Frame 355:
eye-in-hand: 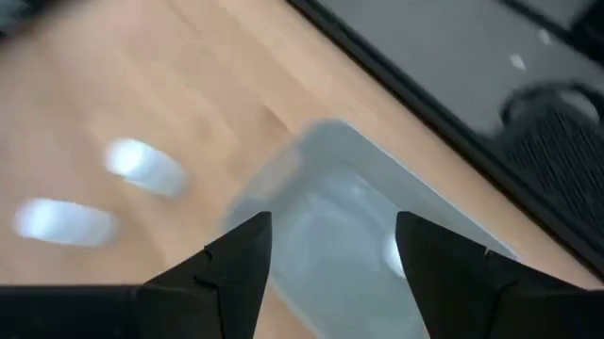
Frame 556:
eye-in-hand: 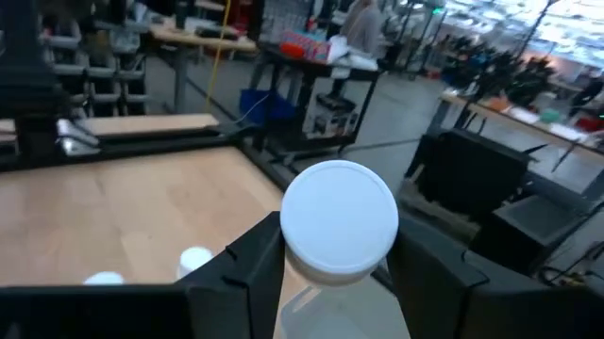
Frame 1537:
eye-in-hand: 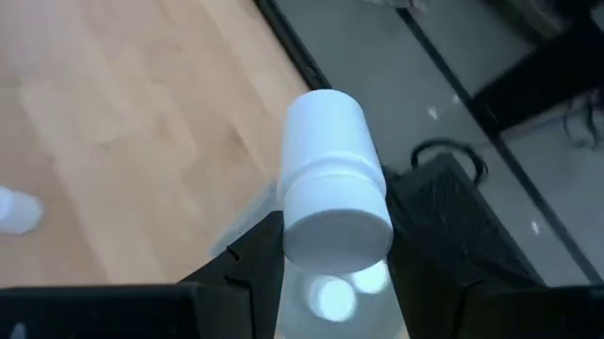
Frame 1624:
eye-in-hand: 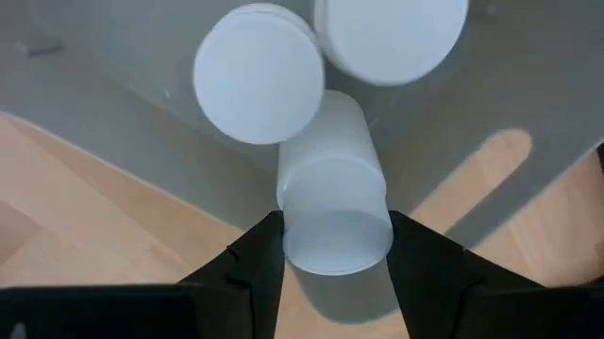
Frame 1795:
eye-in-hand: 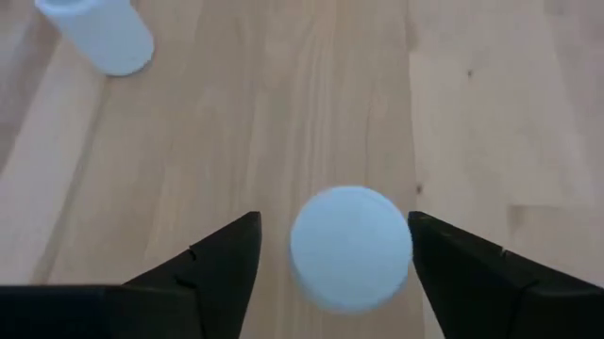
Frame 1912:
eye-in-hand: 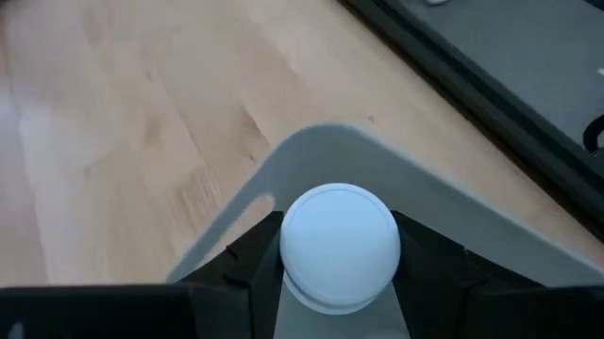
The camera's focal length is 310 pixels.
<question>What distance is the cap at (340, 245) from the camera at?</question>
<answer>~8.3 cm.</answer>
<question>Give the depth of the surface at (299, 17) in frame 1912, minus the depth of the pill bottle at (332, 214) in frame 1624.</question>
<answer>16.7 cm.</answer>
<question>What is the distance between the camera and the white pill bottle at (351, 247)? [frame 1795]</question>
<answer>~8.5 cm.</answer>
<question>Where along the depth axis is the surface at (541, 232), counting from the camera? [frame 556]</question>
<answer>~131.6 cm.</answer>
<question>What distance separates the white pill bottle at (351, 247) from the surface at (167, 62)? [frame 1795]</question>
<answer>~17.6 cm.</answer>
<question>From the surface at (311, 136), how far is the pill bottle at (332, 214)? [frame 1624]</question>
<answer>~3.6 cm.</answer>
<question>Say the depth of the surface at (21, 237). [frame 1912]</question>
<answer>~24.1 cm.</answer>
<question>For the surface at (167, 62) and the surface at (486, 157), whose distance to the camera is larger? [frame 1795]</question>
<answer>The surface at (167, 62).</answer>
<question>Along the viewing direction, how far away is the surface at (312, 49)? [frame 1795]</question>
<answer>~19.5 cm.</answer>
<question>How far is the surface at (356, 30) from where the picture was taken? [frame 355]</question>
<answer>~37.0 cm.</answer>
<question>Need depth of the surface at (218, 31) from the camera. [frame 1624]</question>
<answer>~7.5 cm.</answer>
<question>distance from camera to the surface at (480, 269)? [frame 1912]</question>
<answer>~6.3 cm.</answer>
